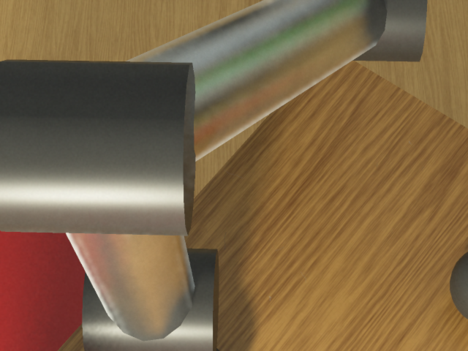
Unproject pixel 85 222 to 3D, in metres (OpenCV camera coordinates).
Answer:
(-0.053, 0.017, 0.431)

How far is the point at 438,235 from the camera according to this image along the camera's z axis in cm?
87.3

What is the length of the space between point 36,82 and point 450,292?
46.8cm

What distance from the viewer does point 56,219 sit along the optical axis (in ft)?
1.410

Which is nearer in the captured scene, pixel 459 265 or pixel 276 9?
pixel 276 9

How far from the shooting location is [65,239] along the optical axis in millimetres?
878

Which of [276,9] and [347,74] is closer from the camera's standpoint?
[276,9]

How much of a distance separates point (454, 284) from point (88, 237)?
0.400 m

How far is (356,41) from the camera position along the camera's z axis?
62.1 centimetres

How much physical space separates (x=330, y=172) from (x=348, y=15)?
0.991 feet

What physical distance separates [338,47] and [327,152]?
31.8cm

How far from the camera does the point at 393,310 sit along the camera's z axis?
84.4cm

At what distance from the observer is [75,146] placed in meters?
0.415

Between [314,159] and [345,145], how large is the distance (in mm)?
27

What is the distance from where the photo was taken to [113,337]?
64.1 cm

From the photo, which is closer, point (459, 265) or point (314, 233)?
point (459, 265)

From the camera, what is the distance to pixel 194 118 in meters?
0.463

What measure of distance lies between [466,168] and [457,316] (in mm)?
122

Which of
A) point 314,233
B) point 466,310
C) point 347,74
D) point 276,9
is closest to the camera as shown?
point 276,9

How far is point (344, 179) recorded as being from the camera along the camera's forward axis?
0.898m

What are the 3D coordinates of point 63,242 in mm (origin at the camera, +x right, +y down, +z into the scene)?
(-125, 49, 877)

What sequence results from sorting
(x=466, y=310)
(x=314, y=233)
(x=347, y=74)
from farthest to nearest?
(x=347, y=74) → (x=314, y=233) → (x=466, y=310)

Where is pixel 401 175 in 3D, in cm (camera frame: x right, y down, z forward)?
(12.6, 0.0, 89.9)
